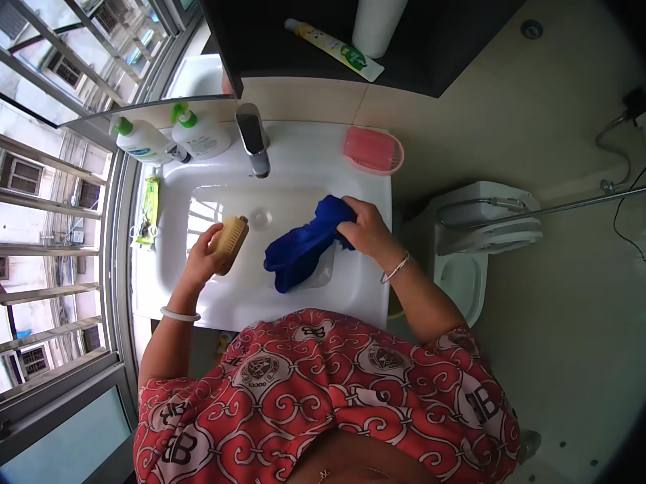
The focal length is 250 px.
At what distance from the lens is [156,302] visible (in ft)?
1.547

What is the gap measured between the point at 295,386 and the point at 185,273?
0.914 ft

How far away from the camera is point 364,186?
1.749ft

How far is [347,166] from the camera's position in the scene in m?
0.521

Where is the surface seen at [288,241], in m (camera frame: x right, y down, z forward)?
(-0.071, -0.001, 0.520)

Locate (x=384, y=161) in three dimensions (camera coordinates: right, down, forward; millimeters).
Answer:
(135, -173, 508)

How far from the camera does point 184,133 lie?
0.393 m

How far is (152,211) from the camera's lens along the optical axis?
0.477 meters

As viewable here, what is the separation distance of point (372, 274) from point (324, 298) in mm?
119

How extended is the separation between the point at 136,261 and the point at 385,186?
60.6 cm

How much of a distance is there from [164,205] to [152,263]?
0.139 meters

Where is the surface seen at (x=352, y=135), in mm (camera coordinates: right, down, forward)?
(66, -225, 491)

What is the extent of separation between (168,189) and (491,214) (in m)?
0.965

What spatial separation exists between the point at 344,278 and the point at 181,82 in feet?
2.200

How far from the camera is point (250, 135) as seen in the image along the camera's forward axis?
368mm

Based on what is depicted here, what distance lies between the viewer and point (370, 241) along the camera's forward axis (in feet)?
1.187

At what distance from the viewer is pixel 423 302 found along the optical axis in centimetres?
36.8

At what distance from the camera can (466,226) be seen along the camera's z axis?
84.8 centimetres
